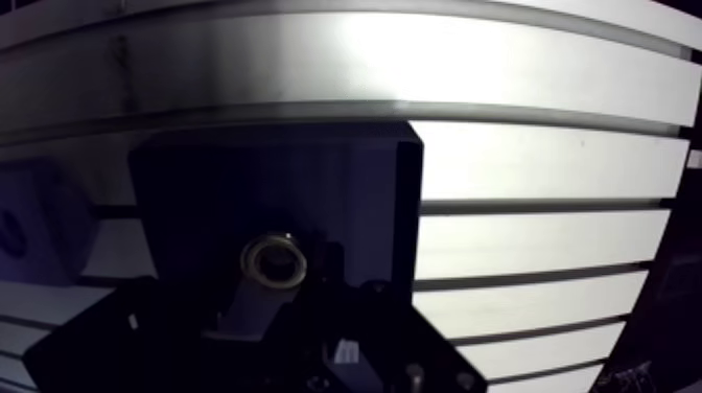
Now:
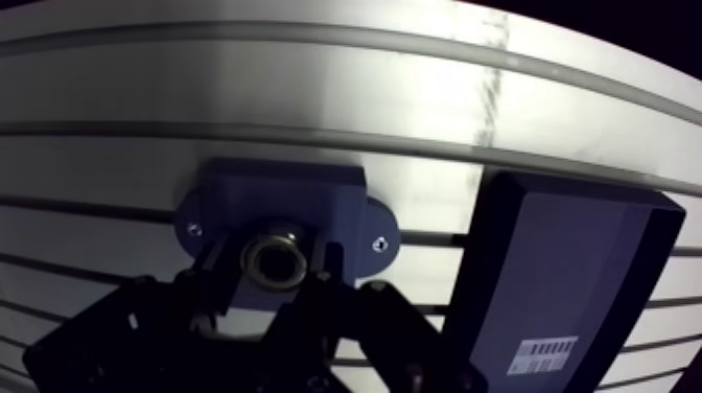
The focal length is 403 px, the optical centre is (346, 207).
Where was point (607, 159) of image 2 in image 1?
[291, 93]
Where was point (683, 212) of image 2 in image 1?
[420, 144]
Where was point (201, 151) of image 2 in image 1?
out of view
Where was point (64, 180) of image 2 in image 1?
out of view
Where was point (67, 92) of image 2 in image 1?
out of view
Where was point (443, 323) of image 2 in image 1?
hidden
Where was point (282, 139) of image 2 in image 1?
[9, 142]
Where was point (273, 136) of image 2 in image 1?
[4, 141]
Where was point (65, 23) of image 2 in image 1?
out of view
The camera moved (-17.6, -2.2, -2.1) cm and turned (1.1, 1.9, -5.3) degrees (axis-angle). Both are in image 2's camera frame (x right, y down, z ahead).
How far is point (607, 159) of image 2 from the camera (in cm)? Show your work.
In image 1: (291, 93)
Lens distortion: too large to triangulate
Estimated depth ~ 19.5 cm
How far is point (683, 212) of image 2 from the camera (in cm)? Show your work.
In image 1: (420, 144)
Lens distortion: too large to triangulate
Estimated depth ~ 17.7 cm
